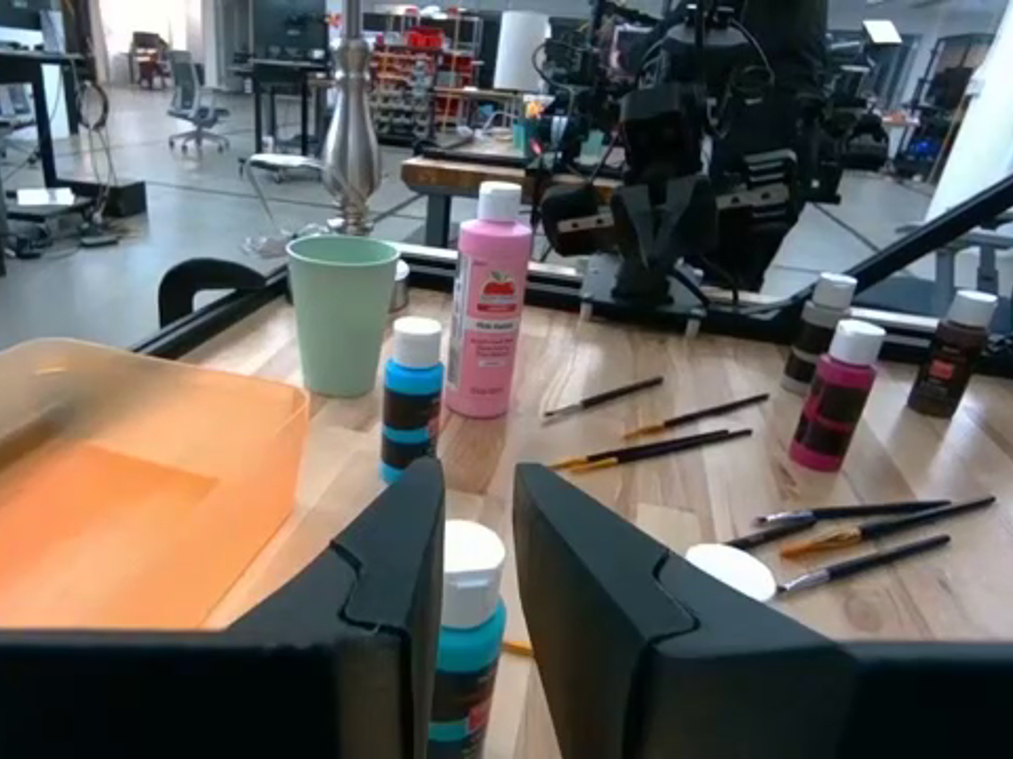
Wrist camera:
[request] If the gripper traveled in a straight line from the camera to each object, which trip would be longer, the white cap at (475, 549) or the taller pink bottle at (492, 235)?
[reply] The taller pink bottle
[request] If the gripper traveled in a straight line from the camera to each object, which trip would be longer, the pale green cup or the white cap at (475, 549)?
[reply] The pale green cup
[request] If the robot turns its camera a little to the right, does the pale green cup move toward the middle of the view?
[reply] No
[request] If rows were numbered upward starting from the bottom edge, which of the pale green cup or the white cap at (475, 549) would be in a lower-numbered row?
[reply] The white cap
